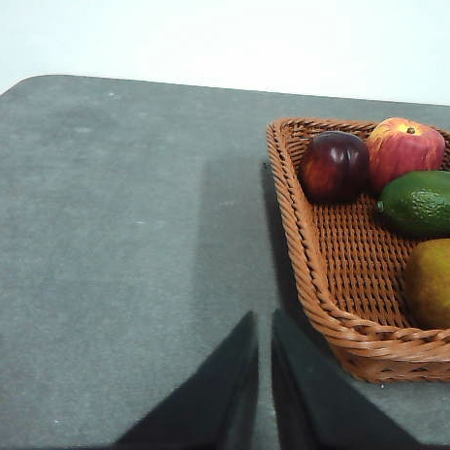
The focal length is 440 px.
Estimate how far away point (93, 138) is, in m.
0.492
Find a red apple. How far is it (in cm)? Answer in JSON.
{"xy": [403, 144], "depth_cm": 37.7}
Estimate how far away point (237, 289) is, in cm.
30.6
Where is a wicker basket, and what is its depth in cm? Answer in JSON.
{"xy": [347, 260], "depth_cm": 33.3}
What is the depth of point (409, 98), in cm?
74.4
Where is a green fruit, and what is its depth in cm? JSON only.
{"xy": [425, 203], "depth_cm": 33.9}
